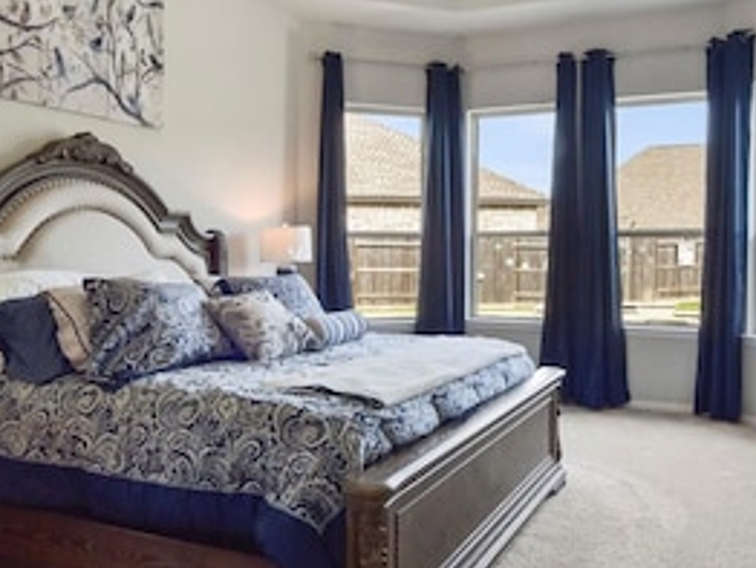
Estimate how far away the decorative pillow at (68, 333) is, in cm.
282.0
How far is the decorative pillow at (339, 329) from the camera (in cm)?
364.2
